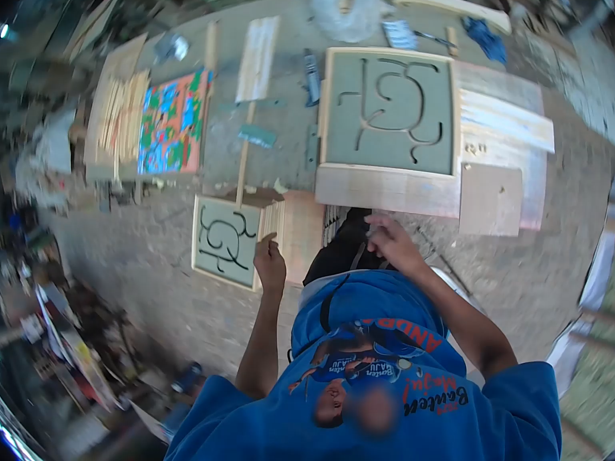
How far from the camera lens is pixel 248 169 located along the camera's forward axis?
0.596 meters

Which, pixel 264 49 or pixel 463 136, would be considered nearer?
pixel 463 136

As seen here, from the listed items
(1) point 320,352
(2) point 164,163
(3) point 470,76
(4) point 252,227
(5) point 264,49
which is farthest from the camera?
(4) point 252,227

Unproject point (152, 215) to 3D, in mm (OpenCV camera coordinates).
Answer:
(-1194, -113, 1617)

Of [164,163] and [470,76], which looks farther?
[164,163]

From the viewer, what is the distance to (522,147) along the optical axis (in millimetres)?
389

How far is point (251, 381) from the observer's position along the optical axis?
0.377 m

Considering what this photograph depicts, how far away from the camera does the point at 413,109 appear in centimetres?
45.3

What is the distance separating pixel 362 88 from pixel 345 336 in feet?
1.613

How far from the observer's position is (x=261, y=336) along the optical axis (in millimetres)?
439

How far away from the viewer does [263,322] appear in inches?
18.15

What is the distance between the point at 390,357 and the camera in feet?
0.756

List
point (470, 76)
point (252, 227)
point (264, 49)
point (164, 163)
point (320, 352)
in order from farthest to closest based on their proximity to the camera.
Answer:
1. point (252, 227)
2. point (164, 163)
3. point (264, 49)
4. point (470, 76)
5. point (320, 352)

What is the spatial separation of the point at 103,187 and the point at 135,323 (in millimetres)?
1479

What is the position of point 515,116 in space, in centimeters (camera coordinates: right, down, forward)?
(48.8, -27.1, 37.4)

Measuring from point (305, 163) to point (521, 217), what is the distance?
0.555m

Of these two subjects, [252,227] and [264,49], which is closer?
[264,49]

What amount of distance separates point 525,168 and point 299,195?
0.772 meters

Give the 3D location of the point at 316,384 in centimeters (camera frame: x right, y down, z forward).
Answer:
(0.7, 15.7, 21.4)

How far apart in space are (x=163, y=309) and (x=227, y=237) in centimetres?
152.4

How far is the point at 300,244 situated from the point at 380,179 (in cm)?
54.8

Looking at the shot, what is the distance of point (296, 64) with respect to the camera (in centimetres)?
50.7

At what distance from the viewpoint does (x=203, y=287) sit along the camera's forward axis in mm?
1613
